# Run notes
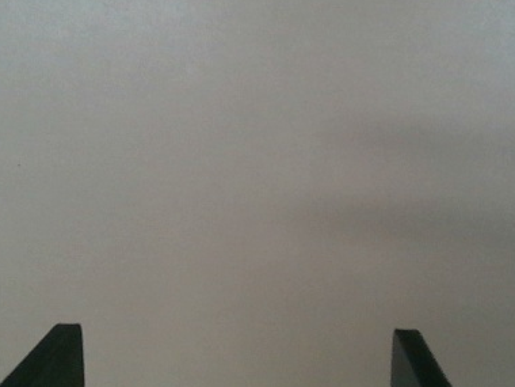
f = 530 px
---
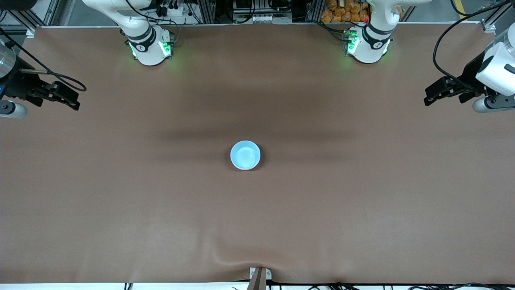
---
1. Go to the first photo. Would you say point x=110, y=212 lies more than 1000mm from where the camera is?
No.
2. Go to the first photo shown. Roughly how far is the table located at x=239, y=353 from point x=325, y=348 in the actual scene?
Approx. 106mm.
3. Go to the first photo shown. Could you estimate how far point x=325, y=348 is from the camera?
Approx. 648mm.
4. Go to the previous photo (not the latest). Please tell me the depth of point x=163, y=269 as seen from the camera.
Approx. 628mm.
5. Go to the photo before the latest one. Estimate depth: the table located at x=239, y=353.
Approx. 652mm.
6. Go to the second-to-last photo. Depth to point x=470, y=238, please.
Approx. 613mm.
